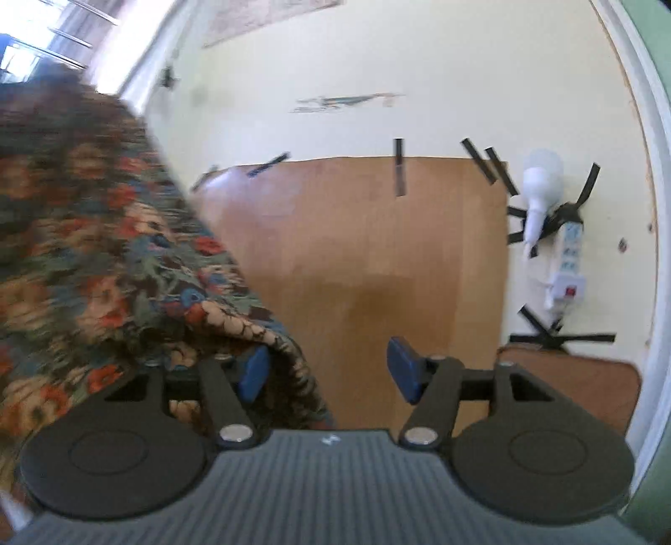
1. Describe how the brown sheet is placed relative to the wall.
The brown sheet is flat against the wall.
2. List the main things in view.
Floral fabric, brown sheet, white bulb, power strip, black tape, gripper
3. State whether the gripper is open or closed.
The gripper is open.
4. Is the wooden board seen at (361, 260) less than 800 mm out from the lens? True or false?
True
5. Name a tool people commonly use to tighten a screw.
A screwdriver
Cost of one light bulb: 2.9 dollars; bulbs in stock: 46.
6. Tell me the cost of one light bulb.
One light bulb costs 2.9 dollars.
